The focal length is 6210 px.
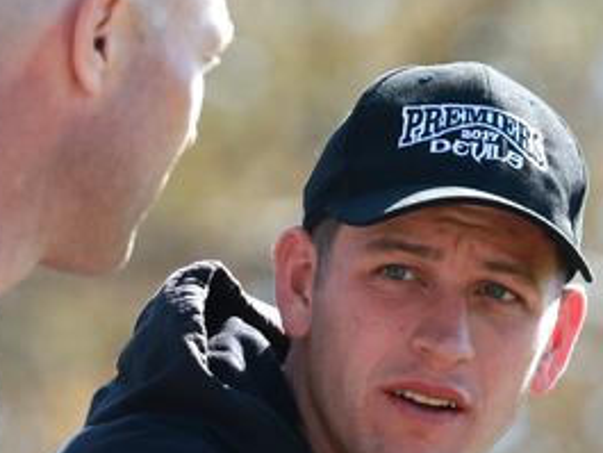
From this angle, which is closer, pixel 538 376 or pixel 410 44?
pixel 538 376

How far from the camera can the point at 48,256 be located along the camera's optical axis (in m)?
8.31

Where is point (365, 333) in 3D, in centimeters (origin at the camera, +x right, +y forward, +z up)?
(9, 916, -16)

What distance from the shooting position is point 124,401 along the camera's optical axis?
29.6 feet

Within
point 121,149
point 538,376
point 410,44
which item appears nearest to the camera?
point 121,149

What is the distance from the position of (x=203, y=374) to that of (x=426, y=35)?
29.4 m

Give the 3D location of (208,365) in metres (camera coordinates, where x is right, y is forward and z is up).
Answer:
(-0.14, 9.01, -0.20)

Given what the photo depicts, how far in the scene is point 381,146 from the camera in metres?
9.30

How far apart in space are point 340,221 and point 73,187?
4.22ft

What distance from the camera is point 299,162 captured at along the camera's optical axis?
1522 inches

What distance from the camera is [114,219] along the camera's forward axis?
834 centimetres

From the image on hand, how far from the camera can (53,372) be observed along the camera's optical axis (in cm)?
3790

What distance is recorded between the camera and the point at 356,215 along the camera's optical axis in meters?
9.17

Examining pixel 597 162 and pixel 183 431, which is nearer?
pixel 183 431

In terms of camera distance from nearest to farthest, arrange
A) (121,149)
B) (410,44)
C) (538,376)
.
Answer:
(121,149) → (538,376) → (410,44)

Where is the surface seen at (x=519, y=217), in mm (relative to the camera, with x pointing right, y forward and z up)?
(324, 9204, 13)

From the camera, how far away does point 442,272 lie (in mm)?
9227

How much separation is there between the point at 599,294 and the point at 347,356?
92.3 feet

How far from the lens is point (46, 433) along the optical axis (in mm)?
36803

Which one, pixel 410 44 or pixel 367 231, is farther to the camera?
pixel 410 44

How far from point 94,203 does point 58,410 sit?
28624 mm

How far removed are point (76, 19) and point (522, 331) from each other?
141 centimetres

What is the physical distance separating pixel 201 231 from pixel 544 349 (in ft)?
92.1
